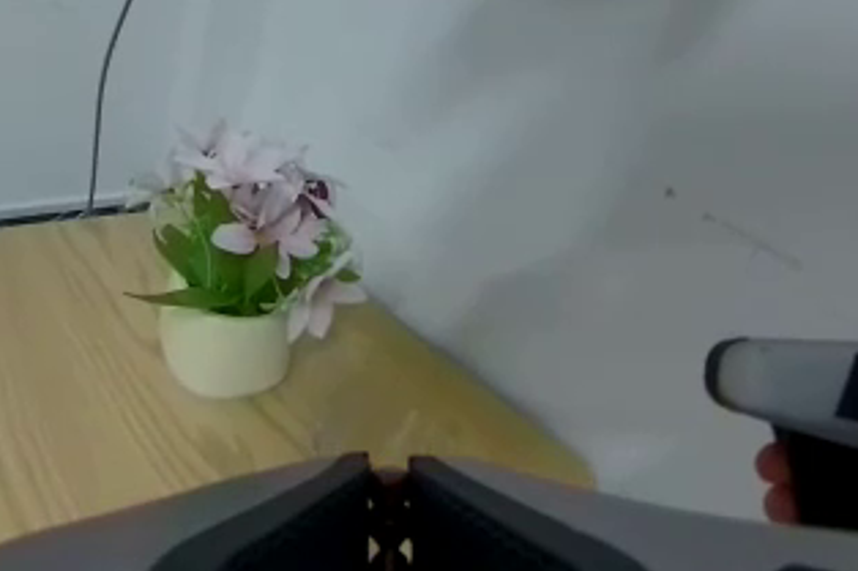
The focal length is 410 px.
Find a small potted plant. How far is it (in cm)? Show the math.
Pixel: (255, 252)
Edges: (147, 302), (332, 214)
Size in the image = sqrt((332 - 147)**2 + (302 - 214)**2) = 205 px
Actual size ~ 15.0 cm
Distance = focal length * actual size / size in the image = 410 * 15.0 / 205 = 30.0 cm
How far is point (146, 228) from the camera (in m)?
0.504
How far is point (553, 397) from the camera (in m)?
0.419
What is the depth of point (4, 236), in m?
0.386
